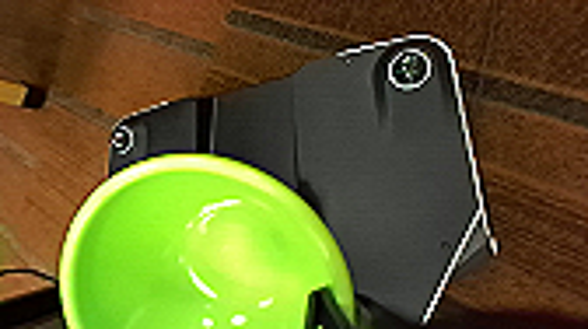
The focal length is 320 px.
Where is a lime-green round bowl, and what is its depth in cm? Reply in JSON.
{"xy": [201, 250], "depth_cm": 16.5}
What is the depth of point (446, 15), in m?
0.66
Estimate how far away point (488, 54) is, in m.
0.63
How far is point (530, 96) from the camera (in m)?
0.60
